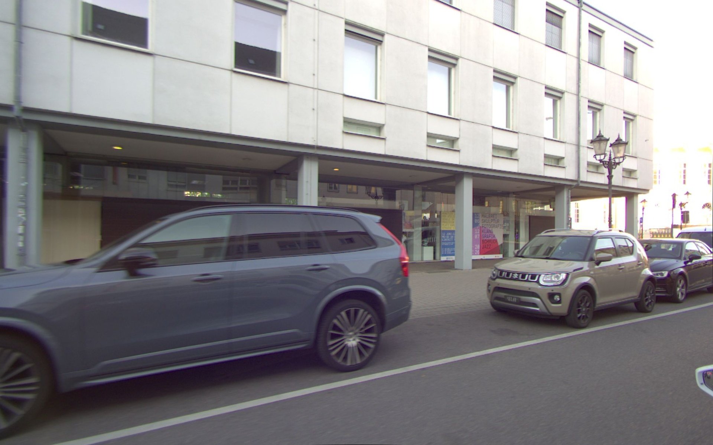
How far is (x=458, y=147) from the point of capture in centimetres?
1310

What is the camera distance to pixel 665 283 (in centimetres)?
816

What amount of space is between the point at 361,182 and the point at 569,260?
11.4 meters

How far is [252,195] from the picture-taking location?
49.5ft

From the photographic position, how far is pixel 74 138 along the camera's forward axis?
8922 millimetres

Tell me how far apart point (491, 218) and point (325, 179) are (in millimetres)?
8712

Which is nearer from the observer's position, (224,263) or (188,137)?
(224,263)

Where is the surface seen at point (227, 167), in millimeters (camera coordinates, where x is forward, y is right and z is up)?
(12454, -4477, 1908)

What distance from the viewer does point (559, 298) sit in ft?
19.0

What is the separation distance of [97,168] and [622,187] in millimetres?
23826

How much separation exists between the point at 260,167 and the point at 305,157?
2.91m

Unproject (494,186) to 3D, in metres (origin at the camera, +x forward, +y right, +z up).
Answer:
(18.14, 6.72, 1.86)

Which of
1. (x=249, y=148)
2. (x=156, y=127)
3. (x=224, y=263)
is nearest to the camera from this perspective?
(x=224, y=263)

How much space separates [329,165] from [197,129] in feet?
15.5

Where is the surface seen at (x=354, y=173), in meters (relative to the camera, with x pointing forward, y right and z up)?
(14.27, -0.17, 1.93)

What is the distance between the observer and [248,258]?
3.61 metres

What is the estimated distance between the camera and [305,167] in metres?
10.6

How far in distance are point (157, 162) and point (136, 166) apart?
62cm

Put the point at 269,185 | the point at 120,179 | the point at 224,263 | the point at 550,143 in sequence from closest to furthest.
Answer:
the point at 224,263 < the point at 120,179 < the point at 269,185 < the point at 550,143

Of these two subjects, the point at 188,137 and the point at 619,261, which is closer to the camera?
the point at 619,261

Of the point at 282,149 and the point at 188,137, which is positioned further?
the point at 282,149

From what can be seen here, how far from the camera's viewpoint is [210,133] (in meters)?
9.11

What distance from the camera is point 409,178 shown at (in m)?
15.5
